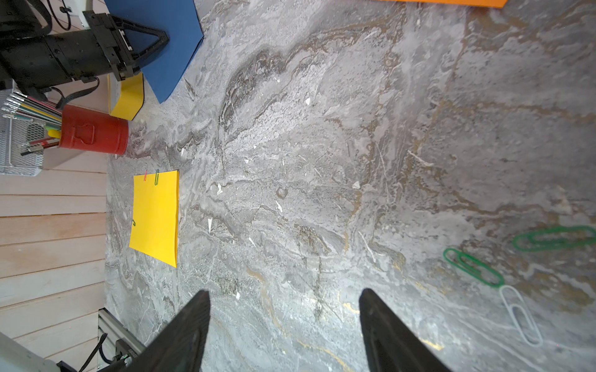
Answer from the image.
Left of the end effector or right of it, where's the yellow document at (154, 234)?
left

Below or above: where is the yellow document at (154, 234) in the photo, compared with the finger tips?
above

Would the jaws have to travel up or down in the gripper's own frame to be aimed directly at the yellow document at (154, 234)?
down

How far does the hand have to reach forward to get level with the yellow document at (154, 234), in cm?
25.4 cm

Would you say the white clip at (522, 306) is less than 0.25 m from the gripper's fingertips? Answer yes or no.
yes

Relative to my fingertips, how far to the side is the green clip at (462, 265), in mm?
106 mm to the right

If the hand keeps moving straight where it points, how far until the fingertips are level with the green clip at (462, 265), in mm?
30 mm

